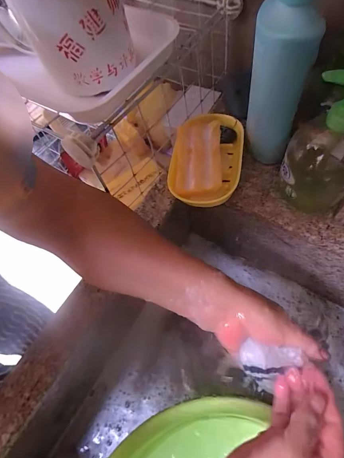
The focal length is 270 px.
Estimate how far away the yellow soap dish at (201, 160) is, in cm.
37.9
